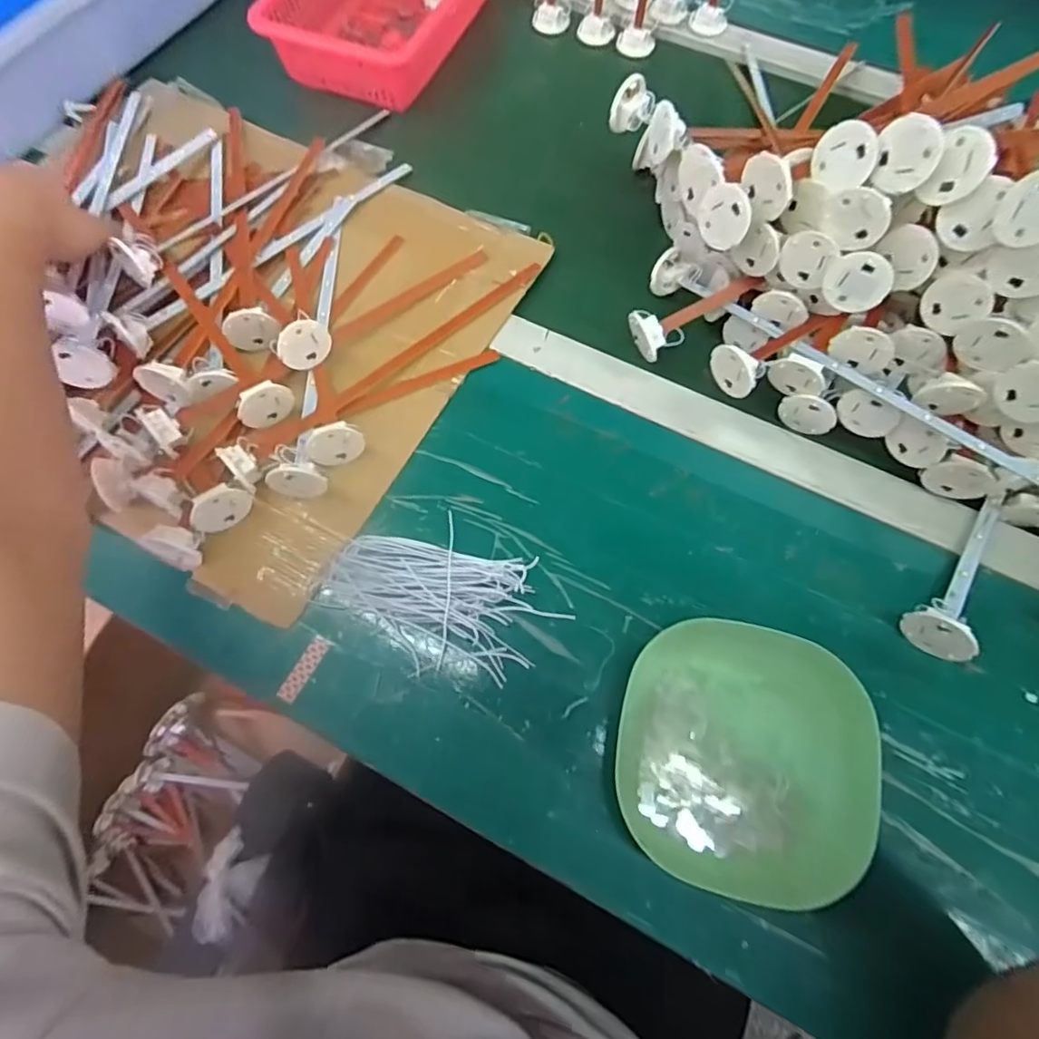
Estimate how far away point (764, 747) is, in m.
0.311
